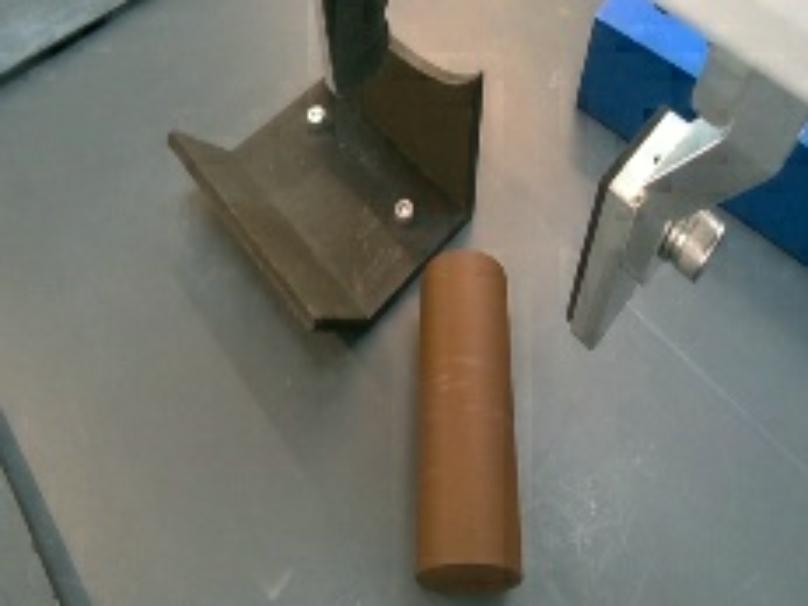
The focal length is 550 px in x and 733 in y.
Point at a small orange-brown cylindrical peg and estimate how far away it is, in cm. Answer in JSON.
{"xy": [466, 506], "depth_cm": 19.4}
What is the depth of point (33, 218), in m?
0.298
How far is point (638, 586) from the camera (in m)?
0.219
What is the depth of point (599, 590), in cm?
21.9
